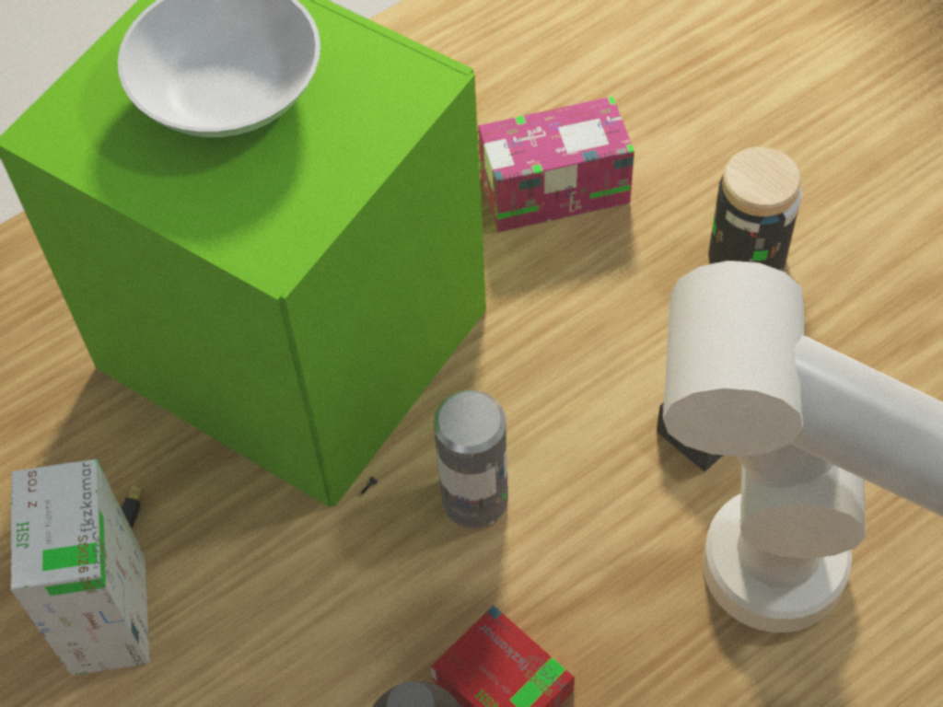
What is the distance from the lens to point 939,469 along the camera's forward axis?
0.957m

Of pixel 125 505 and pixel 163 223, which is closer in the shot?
pixel 163 223

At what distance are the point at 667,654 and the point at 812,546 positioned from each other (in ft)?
0.553

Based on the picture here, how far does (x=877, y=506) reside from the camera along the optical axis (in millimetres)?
1263

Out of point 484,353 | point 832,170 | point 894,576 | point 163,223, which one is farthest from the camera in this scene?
point 832,170

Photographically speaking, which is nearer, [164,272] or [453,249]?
[164,272]

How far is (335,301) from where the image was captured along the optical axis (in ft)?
3.586

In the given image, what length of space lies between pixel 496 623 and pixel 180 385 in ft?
1.029

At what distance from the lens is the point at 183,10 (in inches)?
44.17

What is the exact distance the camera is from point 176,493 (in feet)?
4.234

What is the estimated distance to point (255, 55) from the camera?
3.698 feet

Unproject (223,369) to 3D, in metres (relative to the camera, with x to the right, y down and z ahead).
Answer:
(-0.183, 0.012, 1.178)

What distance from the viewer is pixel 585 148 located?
4.486 feet

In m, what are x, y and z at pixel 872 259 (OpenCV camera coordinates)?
(0.348, -0.082, 1.387)

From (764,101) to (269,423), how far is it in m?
0.582

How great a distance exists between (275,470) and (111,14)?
1656 millimetres

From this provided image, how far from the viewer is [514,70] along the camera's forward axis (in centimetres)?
151.4
